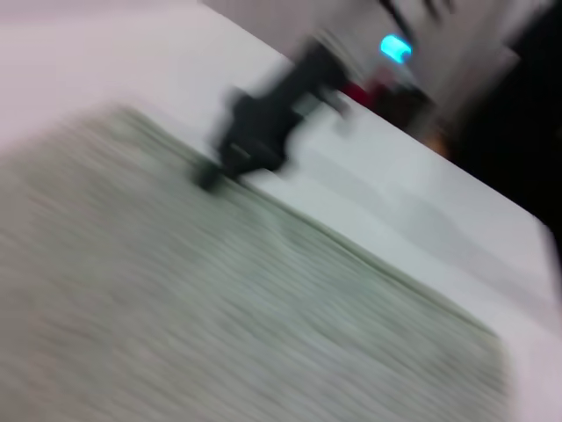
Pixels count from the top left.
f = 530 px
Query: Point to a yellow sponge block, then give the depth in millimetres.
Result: This image doesn't seem to have a yellow sponge block in it.
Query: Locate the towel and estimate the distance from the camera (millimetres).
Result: x=176, y=309, 315 millimeters
